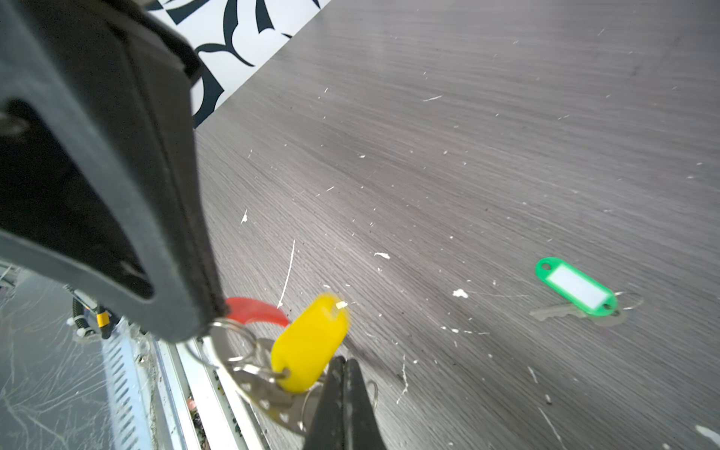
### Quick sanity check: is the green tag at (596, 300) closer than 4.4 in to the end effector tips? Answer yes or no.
no

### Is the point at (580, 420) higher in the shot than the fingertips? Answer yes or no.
No.

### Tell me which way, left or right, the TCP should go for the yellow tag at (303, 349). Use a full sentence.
For alignment with the yellow tag at (303, 349), the direction of travel is left.

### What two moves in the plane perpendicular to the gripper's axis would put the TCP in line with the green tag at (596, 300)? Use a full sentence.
The gripper should go 6.9 in to the right and 1.3 in down.

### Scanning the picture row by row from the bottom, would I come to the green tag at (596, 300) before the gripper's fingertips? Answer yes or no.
No.

